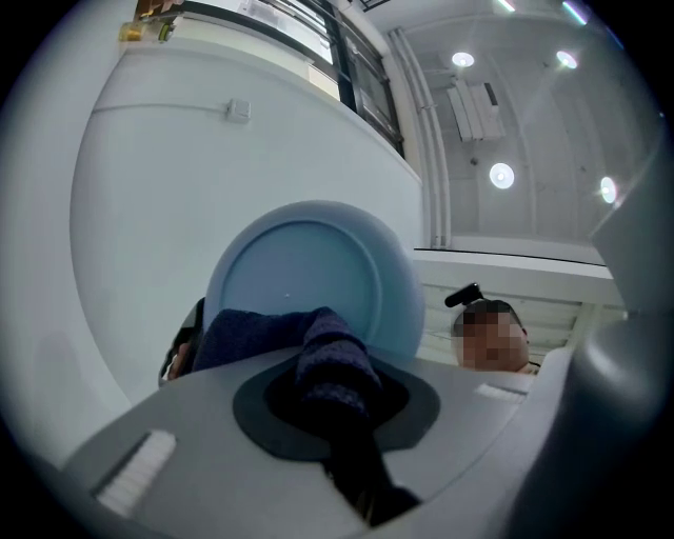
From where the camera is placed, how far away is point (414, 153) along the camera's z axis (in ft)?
8.61

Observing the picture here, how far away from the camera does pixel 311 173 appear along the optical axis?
72.0 centimetres

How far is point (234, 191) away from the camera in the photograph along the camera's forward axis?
1.536 ft

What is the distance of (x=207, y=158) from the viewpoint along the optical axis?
1.236 ft

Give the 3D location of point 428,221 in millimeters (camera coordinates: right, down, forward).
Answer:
(1897, -913, 2856)

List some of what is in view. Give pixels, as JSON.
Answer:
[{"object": "nubby dark-blue cloth", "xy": [329, 362]}]

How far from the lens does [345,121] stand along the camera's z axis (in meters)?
0.88

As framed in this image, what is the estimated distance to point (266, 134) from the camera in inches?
20.24

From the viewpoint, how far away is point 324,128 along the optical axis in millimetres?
749

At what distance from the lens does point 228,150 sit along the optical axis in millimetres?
419

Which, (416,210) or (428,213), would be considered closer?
(416,210)

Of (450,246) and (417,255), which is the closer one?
(417,255)

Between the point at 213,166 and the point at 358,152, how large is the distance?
3.285ft

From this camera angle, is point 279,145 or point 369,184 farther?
point 369,184

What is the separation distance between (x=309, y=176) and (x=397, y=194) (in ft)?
4.34

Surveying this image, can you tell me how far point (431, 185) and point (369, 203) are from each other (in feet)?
8.34

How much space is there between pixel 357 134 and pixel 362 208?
0.60 m

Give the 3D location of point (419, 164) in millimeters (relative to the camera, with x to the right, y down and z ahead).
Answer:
(1724, -2056, 2633)
